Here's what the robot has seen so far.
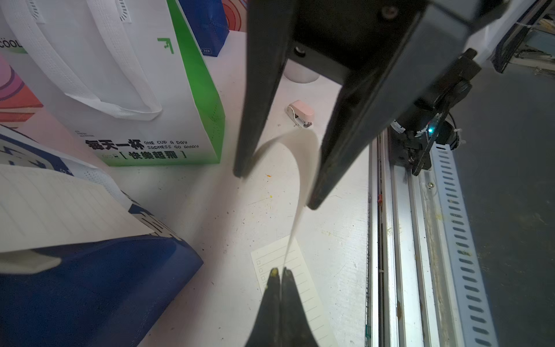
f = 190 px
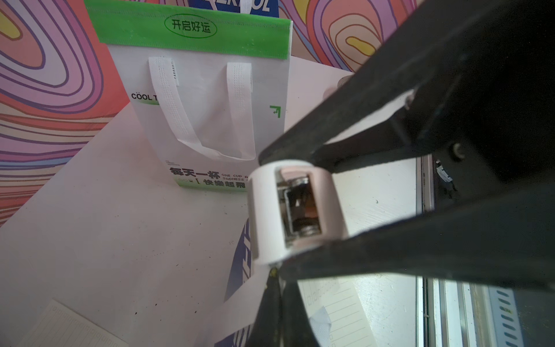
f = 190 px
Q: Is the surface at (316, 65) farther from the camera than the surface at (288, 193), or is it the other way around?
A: It's the surface at (316, 65).
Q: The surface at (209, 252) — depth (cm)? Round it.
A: 33 centimetres or so.
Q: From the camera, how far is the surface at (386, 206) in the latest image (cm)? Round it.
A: 39 centimetres, roughly.
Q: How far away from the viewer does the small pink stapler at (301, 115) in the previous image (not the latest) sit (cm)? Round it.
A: It's roughly 38 centimetres from the lens.
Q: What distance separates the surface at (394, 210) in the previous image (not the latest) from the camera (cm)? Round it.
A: The camera is 32 centimetres from the surface at (394, 210) in the previous image (not the latest).
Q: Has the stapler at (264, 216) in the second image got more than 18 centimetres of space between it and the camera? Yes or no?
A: no
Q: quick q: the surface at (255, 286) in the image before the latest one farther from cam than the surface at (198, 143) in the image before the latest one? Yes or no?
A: no
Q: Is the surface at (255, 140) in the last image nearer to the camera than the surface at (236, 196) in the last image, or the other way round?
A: It looks like the surface at (255, 140) in the last image is nearer.
